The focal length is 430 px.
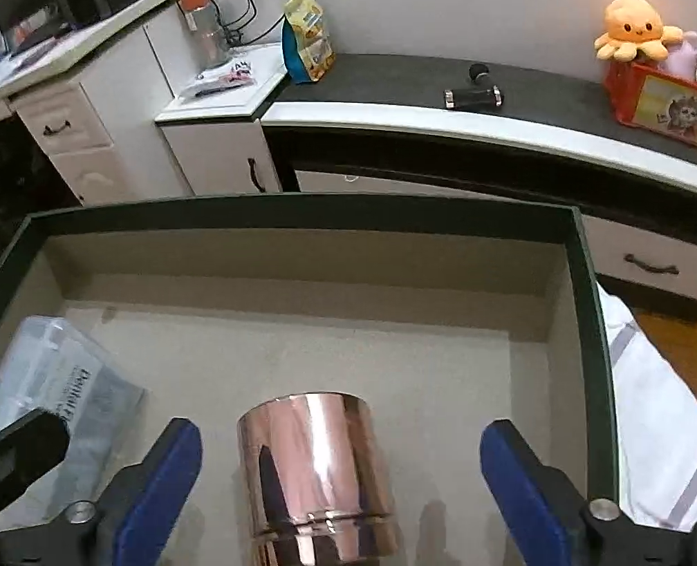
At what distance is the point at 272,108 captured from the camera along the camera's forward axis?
924 mm

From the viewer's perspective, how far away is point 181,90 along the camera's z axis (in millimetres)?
1021

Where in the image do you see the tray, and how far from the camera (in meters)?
(596, 367), 0.112 meters

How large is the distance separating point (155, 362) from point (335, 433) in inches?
4.44

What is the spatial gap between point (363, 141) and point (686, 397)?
828 millimetres

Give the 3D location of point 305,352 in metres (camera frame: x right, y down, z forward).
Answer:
(-0.019, 0.030, 0.183)

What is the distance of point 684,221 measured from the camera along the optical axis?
2.356 ft

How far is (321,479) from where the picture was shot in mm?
112

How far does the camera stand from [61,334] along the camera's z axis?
135 mm

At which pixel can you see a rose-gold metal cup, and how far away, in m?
(316, 498), 0.109 m

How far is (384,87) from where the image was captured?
91.4 centimetres

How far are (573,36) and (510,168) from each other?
1.451 feet

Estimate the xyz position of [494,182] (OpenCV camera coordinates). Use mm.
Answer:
(308, -216, 848)

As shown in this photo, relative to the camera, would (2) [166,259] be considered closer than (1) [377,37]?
Yes

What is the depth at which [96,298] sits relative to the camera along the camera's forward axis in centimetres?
22.0

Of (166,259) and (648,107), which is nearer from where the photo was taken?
(166,259)

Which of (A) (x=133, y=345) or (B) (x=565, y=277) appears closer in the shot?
(B) (x=565, y=277)

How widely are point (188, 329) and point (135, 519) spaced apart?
5.44 inches

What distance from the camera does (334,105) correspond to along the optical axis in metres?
0.890
